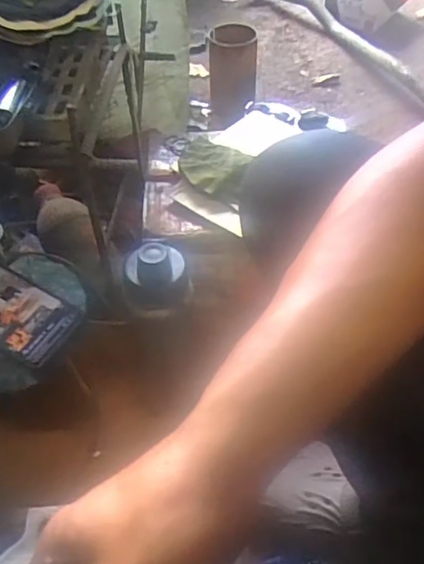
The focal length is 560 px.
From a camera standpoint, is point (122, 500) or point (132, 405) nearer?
point (122, 500)

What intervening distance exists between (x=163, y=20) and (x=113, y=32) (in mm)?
282

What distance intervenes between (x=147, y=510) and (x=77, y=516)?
38 millimetres

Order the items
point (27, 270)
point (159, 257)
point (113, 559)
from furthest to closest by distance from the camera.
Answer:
point (27, 270)
point (159, 257)
point (113, 559)

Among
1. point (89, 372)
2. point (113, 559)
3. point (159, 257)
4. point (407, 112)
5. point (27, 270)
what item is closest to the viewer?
point (113, 559)

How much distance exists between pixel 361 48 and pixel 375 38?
130 millimetres

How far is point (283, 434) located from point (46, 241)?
59.2cm

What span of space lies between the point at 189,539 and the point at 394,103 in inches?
45.72

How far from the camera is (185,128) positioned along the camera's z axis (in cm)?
116.3

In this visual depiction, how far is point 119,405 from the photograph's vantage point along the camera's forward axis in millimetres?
742

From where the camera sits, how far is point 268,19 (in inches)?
59.45

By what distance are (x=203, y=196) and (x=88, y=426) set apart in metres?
0.336

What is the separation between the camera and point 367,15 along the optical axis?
139.1cm

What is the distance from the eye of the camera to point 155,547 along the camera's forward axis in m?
0.242

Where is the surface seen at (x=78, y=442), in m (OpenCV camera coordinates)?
(-0.169, 0.203, 0.716)

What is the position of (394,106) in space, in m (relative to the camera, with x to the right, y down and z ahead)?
(0.391, -0.376, 1.209)

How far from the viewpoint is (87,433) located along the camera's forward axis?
721mm

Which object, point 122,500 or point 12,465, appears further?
point 12,465

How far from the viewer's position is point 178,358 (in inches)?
31.15

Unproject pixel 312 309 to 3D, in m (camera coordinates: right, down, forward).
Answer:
(0.052, 0.014, 0.294)

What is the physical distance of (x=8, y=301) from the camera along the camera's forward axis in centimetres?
58.9

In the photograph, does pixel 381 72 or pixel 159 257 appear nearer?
pixel 159 257

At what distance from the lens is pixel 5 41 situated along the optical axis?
0.634 meters
